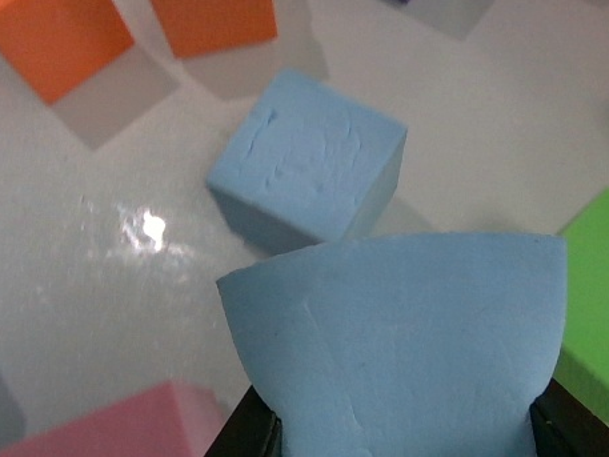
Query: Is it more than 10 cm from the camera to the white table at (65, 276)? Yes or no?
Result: yes
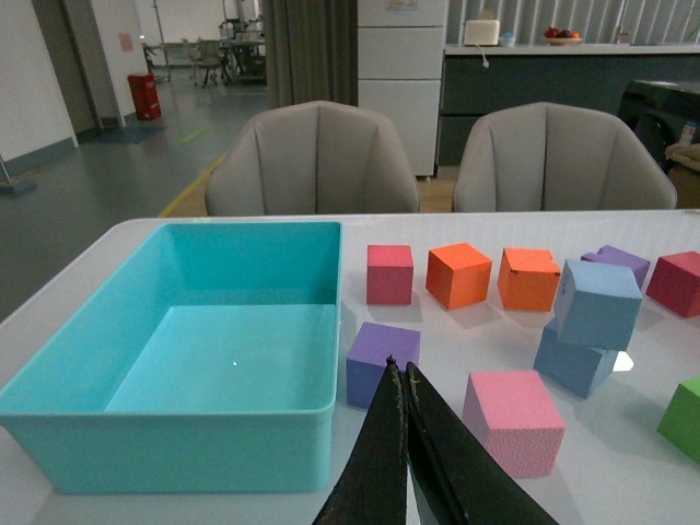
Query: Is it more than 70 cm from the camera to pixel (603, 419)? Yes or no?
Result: no
